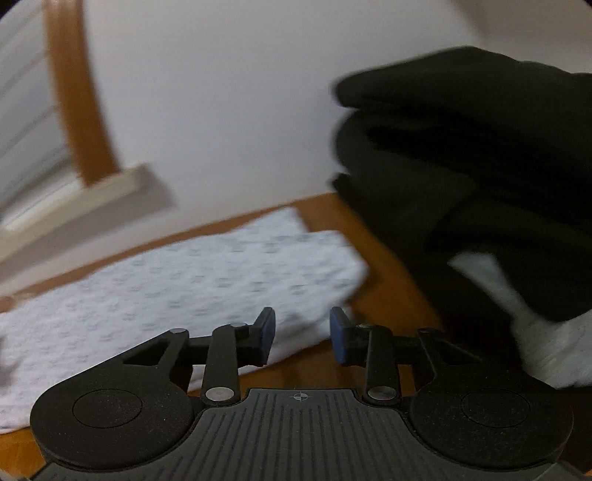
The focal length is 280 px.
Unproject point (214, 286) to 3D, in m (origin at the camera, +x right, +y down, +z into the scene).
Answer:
(-0.086, 0.034, 0.262)

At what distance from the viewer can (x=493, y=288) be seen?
0.146m

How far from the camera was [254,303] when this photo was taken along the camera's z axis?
9.20 inches

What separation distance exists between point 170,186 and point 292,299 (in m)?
0.231

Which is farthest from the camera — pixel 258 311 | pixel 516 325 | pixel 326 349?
pixel 258 311

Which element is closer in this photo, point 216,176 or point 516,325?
point 516,325

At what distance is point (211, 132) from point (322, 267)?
0.702 feet

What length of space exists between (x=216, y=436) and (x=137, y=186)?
1.148 ft

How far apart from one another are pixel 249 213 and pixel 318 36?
250 millimetres

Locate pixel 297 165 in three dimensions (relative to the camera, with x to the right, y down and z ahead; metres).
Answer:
(-0.006, -0.111, 0.340)

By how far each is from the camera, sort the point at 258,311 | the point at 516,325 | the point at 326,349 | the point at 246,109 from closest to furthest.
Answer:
the point at 516,325
the point at 326,349
the point at 258,311
the point at 246,109

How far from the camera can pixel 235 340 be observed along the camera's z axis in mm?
86

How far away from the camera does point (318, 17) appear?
24.7 centimetres

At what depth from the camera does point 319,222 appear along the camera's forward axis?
12.68 inches

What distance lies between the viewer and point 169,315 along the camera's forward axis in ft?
0.773

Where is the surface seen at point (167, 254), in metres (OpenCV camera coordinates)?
(-0.170, 0.002, 0.321)

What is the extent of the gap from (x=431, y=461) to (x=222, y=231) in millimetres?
346

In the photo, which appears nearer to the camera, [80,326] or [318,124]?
[80,326]

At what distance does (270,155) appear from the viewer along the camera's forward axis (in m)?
0.331

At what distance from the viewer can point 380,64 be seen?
0.929ft

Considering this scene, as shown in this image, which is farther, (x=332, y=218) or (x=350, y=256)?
(x=332, y=218)

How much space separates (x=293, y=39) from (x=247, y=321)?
31.5 centimetres

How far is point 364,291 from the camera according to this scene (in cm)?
22.0
